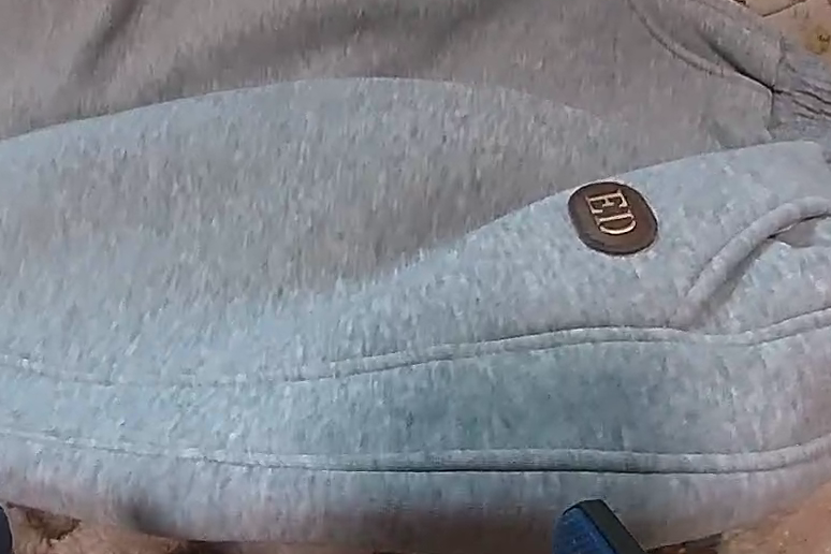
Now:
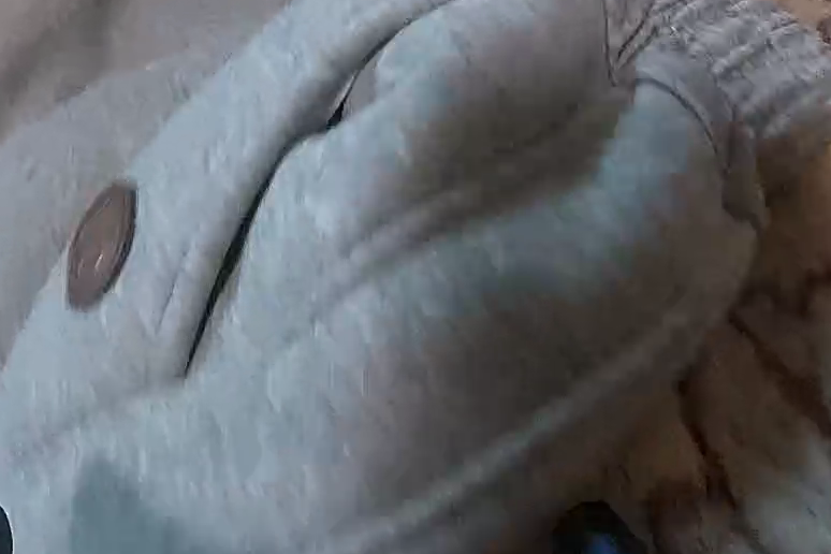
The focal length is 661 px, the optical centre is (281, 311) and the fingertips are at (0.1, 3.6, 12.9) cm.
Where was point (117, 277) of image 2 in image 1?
[648, 247]
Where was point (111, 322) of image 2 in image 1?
[646, 273]
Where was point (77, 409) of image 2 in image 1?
[596, 315]
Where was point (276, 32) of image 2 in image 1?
[744, 167]
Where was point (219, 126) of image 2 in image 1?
[721, 200]
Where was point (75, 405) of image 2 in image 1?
[596, 312]
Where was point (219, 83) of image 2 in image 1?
[698, 170]
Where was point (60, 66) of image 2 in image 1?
[397, 44]
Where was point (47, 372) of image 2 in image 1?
[561, 278]
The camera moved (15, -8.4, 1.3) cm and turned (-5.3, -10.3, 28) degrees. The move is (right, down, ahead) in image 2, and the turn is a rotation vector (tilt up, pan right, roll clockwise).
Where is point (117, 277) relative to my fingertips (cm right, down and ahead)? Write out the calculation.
In image 1: (648, 247)
Lens distortion: too large to triangulate
Depth by eye ≈ 14.1 cm
Right of the camera = (x − centre x) × depth / focal length = (117 − 281) × 14.1 / 661 = -3.5 cm
Down from the camera = (y − centre y) × depth / focal length = (277 − 311) × 14.1 / 661 = -0.7 cm
From the fingertips = (right, down, depth) − fingertips = (-3.5, -0.7, 14.1) − (0.1, 3.6, 12.9) = (-3.6, -4.3, 1.2) cm
If I closed now, would that point be between the fingertips? no
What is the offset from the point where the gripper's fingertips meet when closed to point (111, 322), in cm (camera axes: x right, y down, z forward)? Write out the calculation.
In image 1: (646, 273)
Lens distortion: too large to triangulate
Depth by eye ≈ 13.8 cm
Right of the camera = (x − centre x) × depth / focal length = (111 − 281) × 13.8 / 661 = -3.5 cm
Down from the camera = (y − centre y) × depth / focal length = (322 − 311) × 13.8 / 661 = 0.2 cm
From the fingertips = (right, down, depth) − fingertips = (-3.5, 0.2, 13.8) − (0.1, 3.6, 12.9) = (-3.6, -3.4, 0.9) cm
If I closed now, would that point be between the fingertips? no
